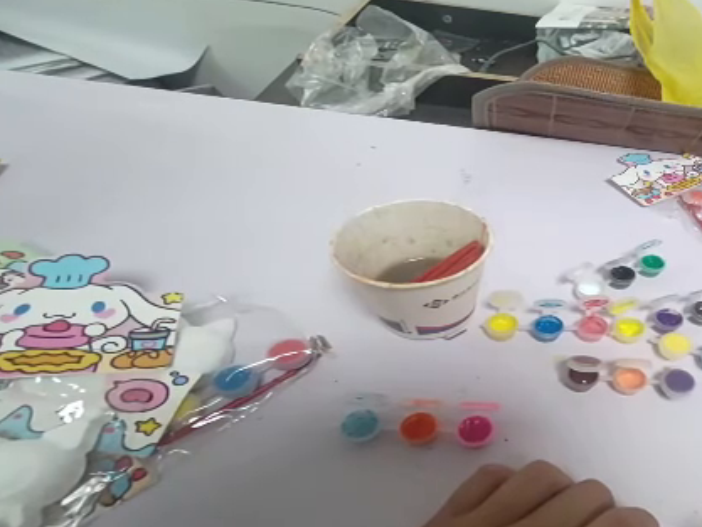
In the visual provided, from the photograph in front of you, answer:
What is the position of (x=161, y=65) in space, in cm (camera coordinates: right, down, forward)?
(-31.2, -47.6, 115.7)

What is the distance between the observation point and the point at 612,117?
1.214 feet

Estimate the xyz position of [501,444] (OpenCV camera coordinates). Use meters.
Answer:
(0.070, 0.118, 0.265)

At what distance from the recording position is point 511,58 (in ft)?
2.54

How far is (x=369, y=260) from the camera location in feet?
1.02

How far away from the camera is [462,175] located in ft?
1.36

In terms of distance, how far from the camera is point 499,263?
1.147 feet

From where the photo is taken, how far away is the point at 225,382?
31.0 cm

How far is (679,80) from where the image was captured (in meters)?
0.45

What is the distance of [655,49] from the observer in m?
0.48

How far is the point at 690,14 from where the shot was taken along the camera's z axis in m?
0.45

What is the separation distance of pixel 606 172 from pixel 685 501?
0.994 feet

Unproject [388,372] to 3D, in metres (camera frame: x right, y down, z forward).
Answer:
(0.021, 0.077, 0.310)

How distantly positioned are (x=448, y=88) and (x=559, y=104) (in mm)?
324
